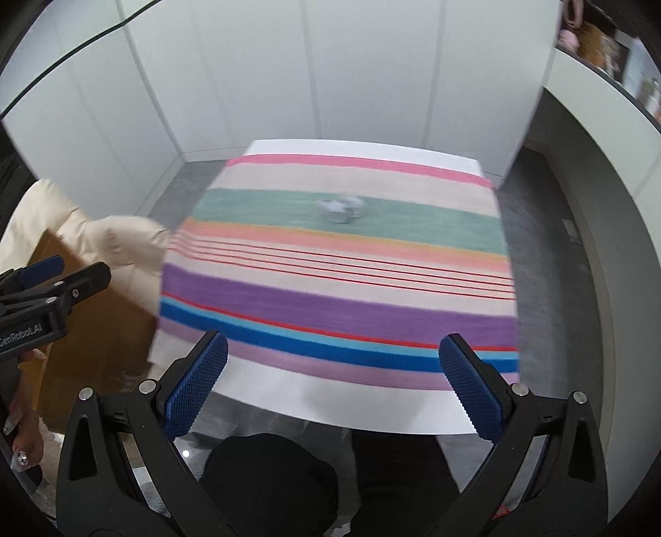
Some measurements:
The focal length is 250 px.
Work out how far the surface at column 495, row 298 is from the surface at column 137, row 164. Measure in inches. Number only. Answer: 58.8
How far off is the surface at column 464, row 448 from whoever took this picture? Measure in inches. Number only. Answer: 21.3
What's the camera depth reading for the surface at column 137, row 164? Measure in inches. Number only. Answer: 37.5
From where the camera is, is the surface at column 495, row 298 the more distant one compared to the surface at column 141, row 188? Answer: No
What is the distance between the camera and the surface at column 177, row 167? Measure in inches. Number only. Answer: 49.8
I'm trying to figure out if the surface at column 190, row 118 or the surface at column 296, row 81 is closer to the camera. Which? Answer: surface at column 296, row 81
